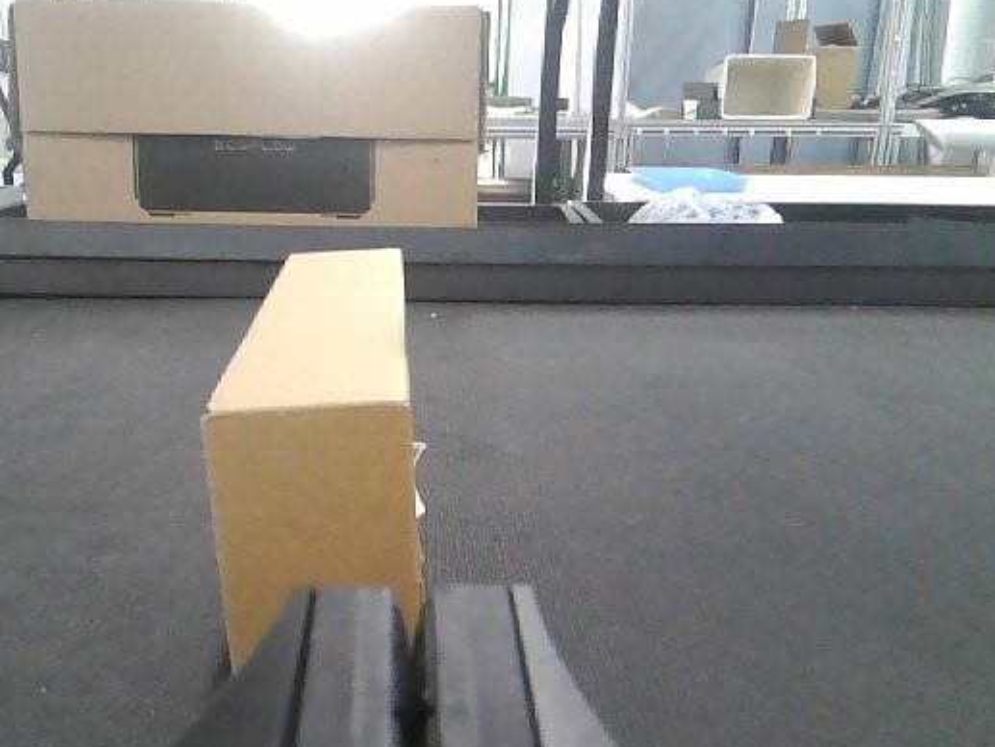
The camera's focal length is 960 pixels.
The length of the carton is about 18.2 in.
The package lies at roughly 11.3 in from the camera.
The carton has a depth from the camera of 38.4 in.
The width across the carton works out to 8.4 in.
